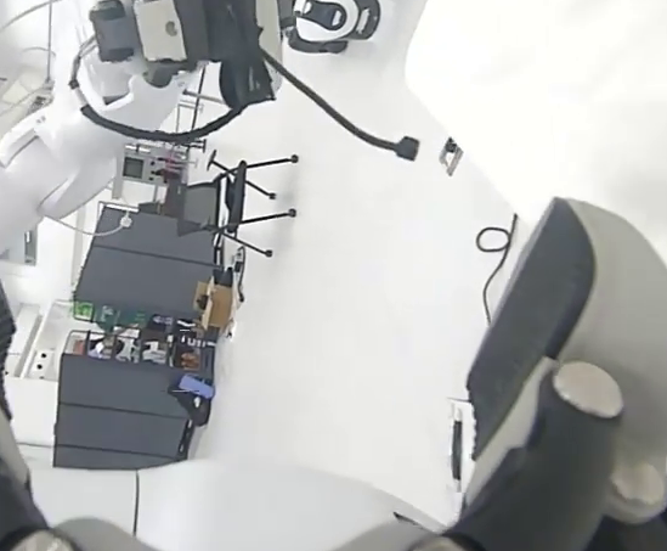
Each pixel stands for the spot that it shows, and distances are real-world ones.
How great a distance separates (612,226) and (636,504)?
39 mm

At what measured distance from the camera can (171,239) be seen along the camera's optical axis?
4.396 metres

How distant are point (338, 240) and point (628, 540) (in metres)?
2.725

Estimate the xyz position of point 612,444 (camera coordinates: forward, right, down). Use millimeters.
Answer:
(79, 34, 20)

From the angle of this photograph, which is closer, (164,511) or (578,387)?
(578,387)

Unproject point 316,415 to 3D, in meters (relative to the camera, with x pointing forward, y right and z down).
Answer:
(2.725, -0.116, 0.640)

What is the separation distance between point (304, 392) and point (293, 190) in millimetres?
1384

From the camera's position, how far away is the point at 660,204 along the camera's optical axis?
1.123ft

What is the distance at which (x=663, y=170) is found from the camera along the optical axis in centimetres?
34.2

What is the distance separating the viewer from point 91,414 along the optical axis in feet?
16.242

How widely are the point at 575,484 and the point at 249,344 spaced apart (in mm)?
4180

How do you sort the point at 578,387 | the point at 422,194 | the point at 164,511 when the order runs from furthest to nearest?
the point at 422,194, the point at 164,511, the point at 578,387

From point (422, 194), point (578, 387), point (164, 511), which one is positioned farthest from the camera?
point (422, 194)

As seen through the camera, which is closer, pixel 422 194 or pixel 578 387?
pixel 578 387

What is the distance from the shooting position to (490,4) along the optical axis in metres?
0.521

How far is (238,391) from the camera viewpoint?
4.280 metres

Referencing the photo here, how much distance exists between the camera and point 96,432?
5.030 m

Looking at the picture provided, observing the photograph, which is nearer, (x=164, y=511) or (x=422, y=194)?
(x=164, y=511)

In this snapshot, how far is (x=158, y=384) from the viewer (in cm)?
493.3

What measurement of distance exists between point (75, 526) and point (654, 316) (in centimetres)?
8.2

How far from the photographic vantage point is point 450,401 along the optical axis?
1741 mm

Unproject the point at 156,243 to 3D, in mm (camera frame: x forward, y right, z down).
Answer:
(4393, -1521, -285)

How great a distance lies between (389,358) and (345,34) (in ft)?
4.933
